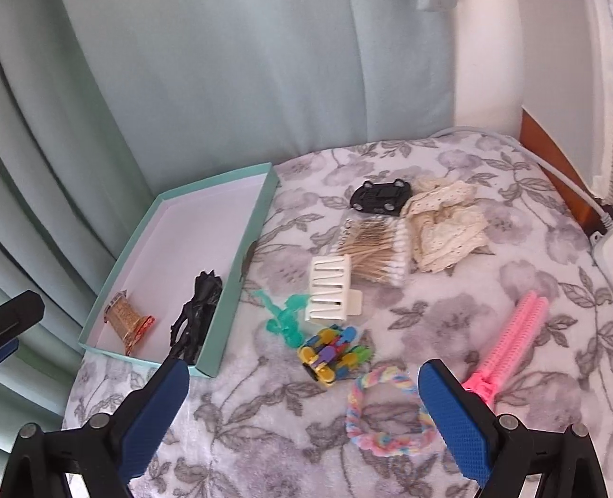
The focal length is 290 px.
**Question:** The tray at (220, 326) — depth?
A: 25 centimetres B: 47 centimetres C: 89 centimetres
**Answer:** A

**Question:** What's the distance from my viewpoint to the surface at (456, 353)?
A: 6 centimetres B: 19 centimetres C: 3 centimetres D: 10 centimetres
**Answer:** B

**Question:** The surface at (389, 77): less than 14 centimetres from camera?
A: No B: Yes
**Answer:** A

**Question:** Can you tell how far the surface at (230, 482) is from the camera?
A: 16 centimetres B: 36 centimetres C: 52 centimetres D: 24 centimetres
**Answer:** A

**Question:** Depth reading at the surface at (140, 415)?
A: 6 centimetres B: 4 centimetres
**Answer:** A

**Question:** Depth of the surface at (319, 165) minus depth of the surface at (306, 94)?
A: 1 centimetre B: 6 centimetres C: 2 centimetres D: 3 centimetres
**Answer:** B

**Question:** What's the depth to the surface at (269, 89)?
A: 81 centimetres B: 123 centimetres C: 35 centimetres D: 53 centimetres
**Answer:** C

